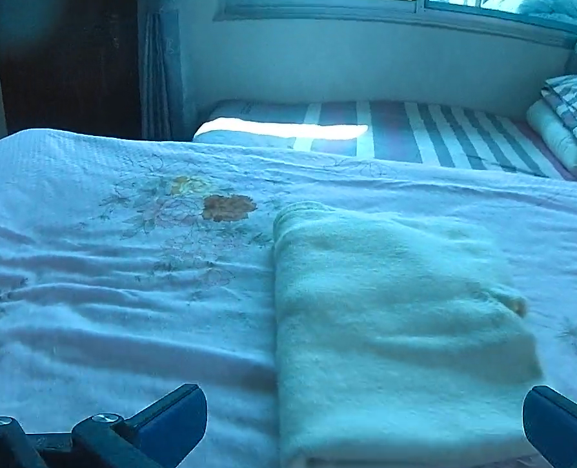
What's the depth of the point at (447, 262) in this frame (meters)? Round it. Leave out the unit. 0.38
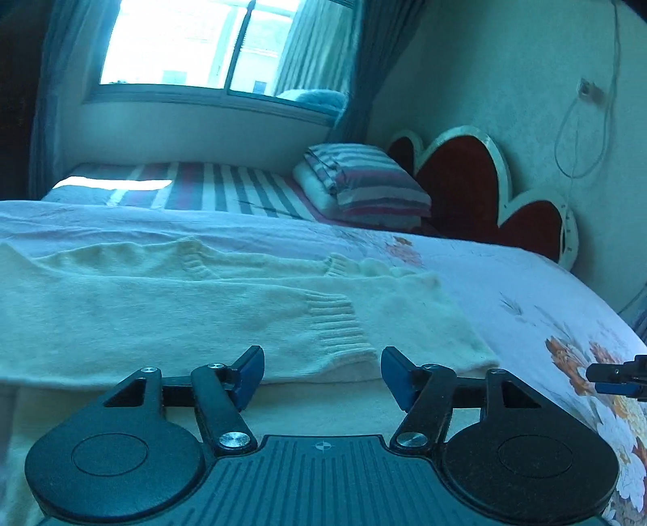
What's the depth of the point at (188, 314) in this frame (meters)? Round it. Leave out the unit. 0.21
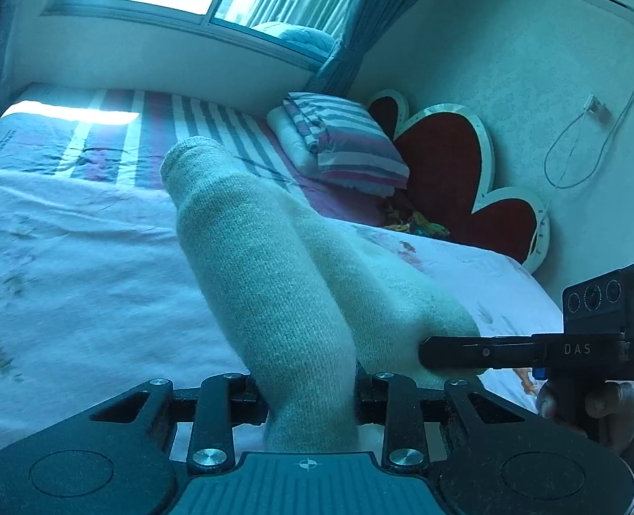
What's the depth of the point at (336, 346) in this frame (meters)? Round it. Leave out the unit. 0.10
